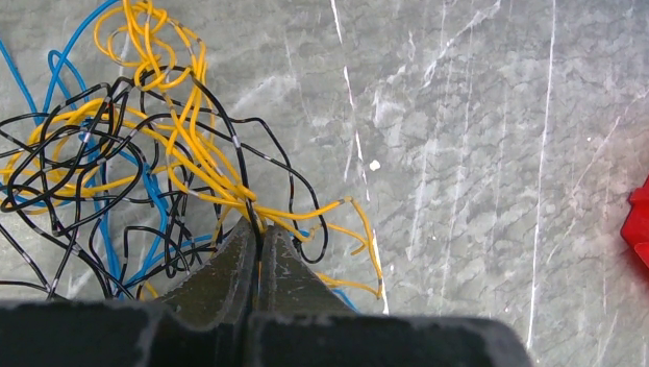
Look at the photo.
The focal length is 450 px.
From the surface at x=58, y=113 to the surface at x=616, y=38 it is 0.431 m.
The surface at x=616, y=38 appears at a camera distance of 0.399 m.
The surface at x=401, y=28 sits 0.291 m from the camera.
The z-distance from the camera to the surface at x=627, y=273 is 0.373 m.
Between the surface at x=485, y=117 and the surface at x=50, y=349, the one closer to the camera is the surface at x=50, y=349.
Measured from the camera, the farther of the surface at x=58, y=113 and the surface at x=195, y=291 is the surface at x=58, y=113.
